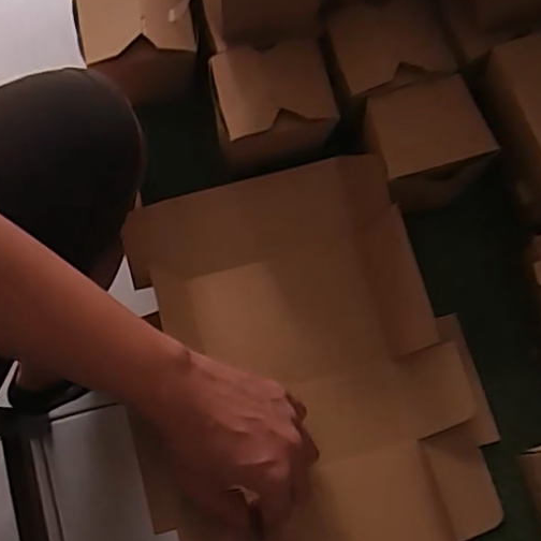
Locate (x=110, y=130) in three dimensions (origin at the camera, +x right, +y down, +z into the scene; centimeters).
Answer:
(-13.6, -11.7, 53.6)

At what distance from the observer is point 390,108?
0.572 m

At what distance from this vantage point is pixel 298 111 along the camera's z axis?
549 mm

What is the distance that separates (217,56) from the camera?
22.28 inches

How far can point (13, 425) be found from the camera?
0.821m

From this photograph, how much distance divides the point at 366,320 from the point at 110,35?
0.335 metres

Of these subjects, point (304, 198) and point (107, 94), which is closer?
point (107, 94)

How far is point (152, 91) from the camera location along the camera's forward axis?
0.591 meters

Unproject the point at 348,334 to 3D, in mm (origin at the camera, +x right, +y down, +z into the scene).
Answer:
(71, 60, 575)

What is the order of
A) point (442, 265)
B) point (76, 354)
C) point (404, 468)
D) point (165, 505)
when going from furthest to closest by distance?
point (442, 265) → point (404, 468) → point (165, 505) → point (76, 354)

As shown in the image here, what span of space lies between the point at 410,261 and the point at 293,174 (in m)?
0.132

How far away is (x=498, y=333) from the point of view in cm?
59.7

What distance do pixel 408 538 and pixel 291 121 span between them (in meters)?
0.373

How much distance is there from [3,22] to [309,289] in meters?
0.994

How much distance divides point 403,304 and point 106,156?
0.294 m

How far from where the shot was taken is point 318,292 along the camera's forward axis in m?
0.585

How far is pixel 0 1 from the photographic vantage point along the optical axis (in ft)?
3.986

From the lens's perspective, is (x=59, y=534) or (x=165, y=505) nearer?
(x=165, y=505)

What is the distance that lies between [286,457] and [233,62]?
342mm

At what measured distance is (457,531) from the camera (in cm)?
52.5

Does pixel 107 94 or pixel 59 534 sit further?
pixel 59 534

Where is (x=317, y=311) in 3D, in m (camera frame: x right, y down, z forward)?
(0.043, 0.039, 0.583)

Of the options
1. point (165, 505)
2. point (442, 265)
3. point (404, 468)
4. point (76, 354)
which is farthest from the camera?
point (442, 265)
